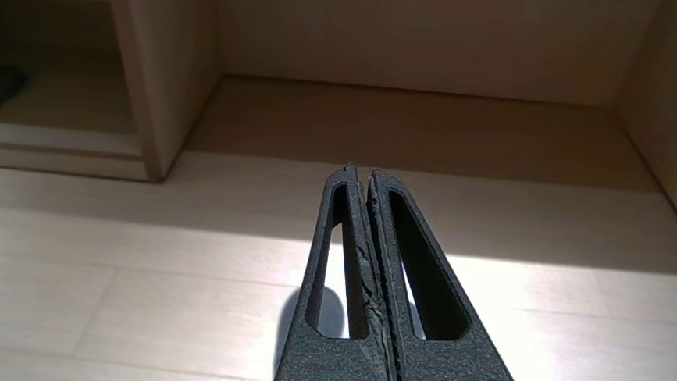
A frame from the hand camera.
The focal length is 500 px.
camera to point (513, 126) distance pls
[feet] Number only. 4.6
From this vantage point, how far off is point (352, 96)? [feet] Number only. 4.8
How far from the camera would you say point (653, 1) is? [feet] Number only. 4.3
